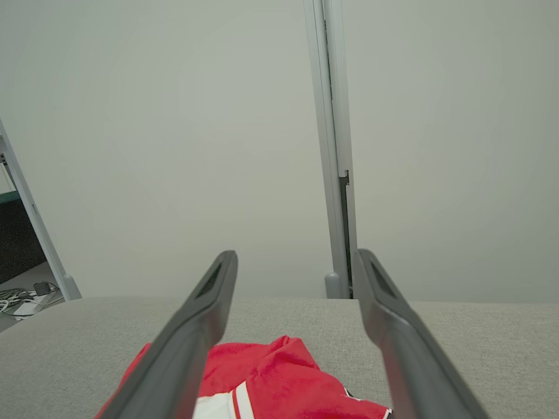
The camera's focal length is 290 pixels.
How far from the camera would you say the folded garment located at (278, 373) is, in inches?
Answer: 9.8
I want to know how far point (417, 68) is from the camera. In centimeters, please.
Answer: 56.2
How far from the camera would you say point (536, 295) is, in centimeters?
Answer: 60.2
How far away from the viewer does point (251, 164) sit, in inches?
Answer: 28.5
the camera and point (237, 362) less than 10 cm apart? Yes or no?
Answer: no
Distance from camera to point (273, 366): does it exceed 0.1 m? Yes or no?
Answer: yes
